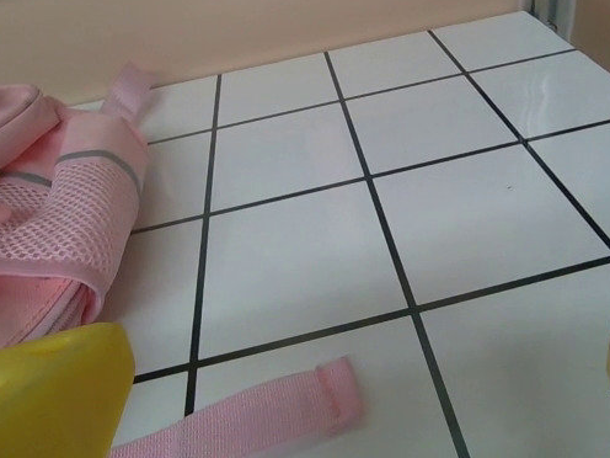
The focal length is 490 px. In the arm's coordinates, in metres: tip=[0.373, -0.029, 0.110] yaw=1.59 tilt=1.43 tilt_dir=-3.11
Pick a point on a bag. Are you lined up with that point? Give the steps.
Bag: pixel (54, 171)
Spot straight below the gripper: below the image
Offset right in the image ≈ -0.162 m
Offset up in the image ≈ 0.143 m
Image right, in the arm's axes = (cos(yaw), sin(yaw)) = (cos(1.59), sin(1.59)) = (-0.019, 1.000)
Image up, in the arm's axes = (-sin(yaw), cos(yaw)) = (-1.000, -0.019)
Move = offset right × image right + offset up × image up = -0.162 × (-0.019, 1.000) + 0.143 × (-1.000, -0.019) = (-0.140, -0.165) m
Target = tip + move = (0.373, -0.029) + (-0.140, -0.165) = (0.233, -0.194) m
Distance to move = √((-0.140)² + (-0.165)²) = 0.216 m
Lined up (within 0.02 m)? 0.216 ≥ 0.02, so no
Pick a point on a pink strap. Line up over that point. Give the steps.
Pink strap: pixel (128, 95)
Spot straight below the gripper: below the image
Offset right in the image ≈ -0.220 m
Offset up in the image ≈ 0.335 m
Image right, in the arm's axes = (cos(yaw), sin(yaw)) = (cos(1.59), sin(1.59)) = (-0.019, 1.000)
Image up, in the arm's axes = (-sin(yaw), cos(yaw)) = (-1.000, -0.019)
Move = offset right × image right + offset up × image up = -0.220 × (-0.019, 1.000) + 0.335 × (-1.000, -0.019) = (-0.331, -0.226) m
Target = tip + move = (0.373, -0.029) + (-0.331, -0.226) = (0.042, -0.255) m
Distance to move = √((-0.331)² + (-0.226)²) = 0.401 m
Already lined up (within 0.02 m)? 0.401 ≥ 0.02, so no
